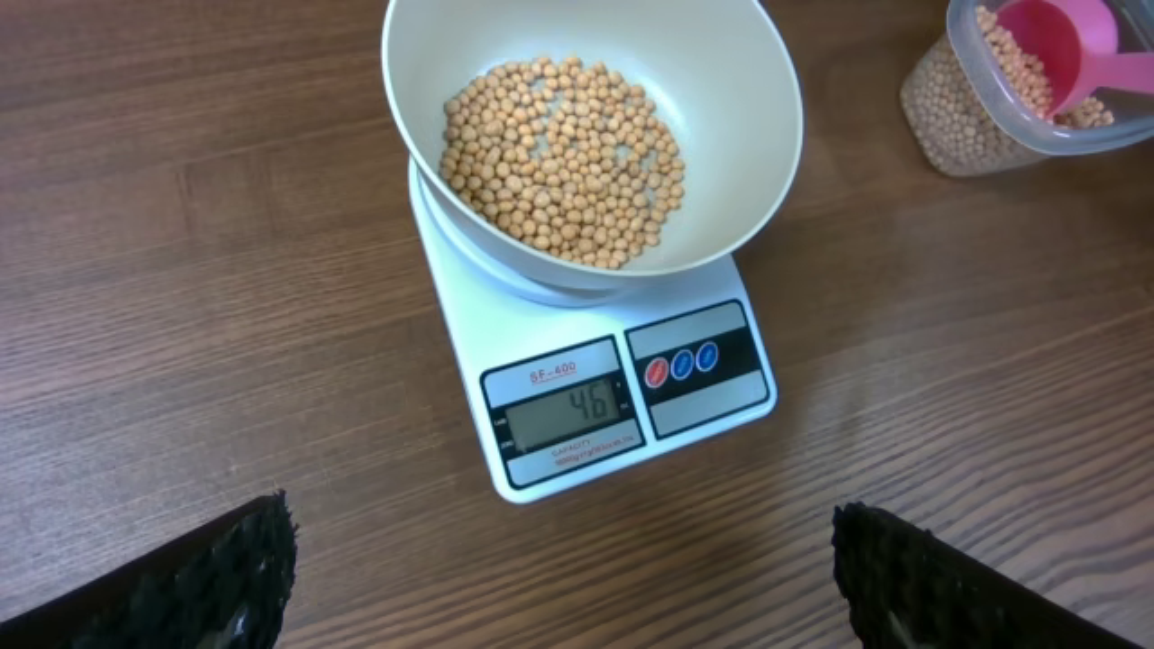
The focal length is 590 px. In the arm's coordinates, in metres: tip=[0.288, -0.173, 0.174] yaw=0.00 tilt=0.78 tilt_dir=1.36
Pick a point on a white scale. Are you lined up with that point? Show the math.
White scale: pixel (606, 381)
Going straight down, the gripper lands at: (494, 515)
Gap right in the picture ≈ 0.049 m
Gap up in the picture ≈ 0.061 m
Picture right, in the arm's axes = (cos(yaw), sin(yaw)) = (cos(0.00), sin(0.00)) = (1.000, 0.000)
Picture up, in the arm's axes = (-sin(yaw), cos(yaw)) = (0.000, 1.000)
Move = gap right · picture right + gap up · picture up = 0.049 · (1.000, 0.000) + 0.061 · (0.000, 1.000) = (0.049, 0.061) m
New position = tip + move = (0.288, -0.173) + (0.049, 0.061) = (0.337, -0.112) m
Distance to move = √(0.049² + 0.061²) = 0.078 m
Lined up (within 0.02 m)? 0.078 ≥ 0.02, so no
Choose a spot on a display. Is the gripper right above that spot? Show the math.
Display: pixel (574, 408)
Going straight down, the gripper lands at: (494, 515)
Gap right in the picture ≈ 0.034 m
Gap up in the picture ≈ 0.048 m
Picture right, in the arm's axes = (cos(yaw), sin(yaw)) = (cos(0.00), sin(0.00)) = (1.000, 0.000)
Picture up, in the arm's axes = (-sin(yaw), cos(yaw)) = (0.000, 1.000)
Move = gap right · picture right + gap up · picture up = 0.034 · (1.000, 0.000) + 0.048 · (0.000, 1.000) = (0.034, 0.048) m
New position = tip + move = (0.288, -0.173) + (0.034, 0.048) = (0.322, -0.125) m
Distance to move = √(0.034² + 0.048²) = 0.059 m
Lined up (within 0.02 m)? 0.059 ≥ 0.02, so no
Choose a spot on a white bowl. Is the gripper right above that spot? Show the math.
White bowl: pixel (695, 47)
Going straight down, the gripper lands at: (494, 515)
Gap right in the picture ≈ 0.079 m
Gap up in the picture ≈ 0.214 m
Picture right, in the arm's axes = (cos(yaw), sin(yaw)) = (cos(0.00), sin(0.00)) = (1.000, 0.000)
Picture up, in the arm's axes = (-sin(yaw), cos(yaw)) = (0.000, 1.000)
Move = gap right · picture right + gap up · picture up = 0.079 · (1.000, 0.000) + 0.214 · (0.000, 1.000) = (0.079, 0.214) m
New position = tip + move = (0.288, -0.173) + (0.079, 0.214) = (0.367, 0.041) m
Distance to move = √(0.079² + 0.214²) = 0.228 m
Lined up (within 0.02 m)? 0.228 ≥ 0.02, so no
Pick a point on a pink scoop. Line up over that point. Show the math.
Pink scoop: pixel (1064, 29)
Going straight down, the gripper lands at: (494, 515)
Gap right in the picture ≈ 0.302 m
Gap up in the picture ≈ 0.266 m
Picture right, in the arm's axes = (cos(yaw), sin(yaw)) = (cos(0.00), sin(0.00)) = (1.000, 0.000)
Picture up, in the arm's axes = (-sin(yaw), cos(yaw)) = (0.000, 1.000)
Move = gap right · picture right + gap up · picture up = 0.302 · (1.000, 0.000) + 0.266 · (0.000, 1.000) = (0.302, 0.266) m
New position = tip + move = (0.288, -0.173) + (0.302, 0.266) = (0.590, 0.093) m
Distance to move = √(0.302² + 0.266²) = 0.402 m
Lined up before moving (within 0.02 m)? 0.402 ≥ 0.02, so no
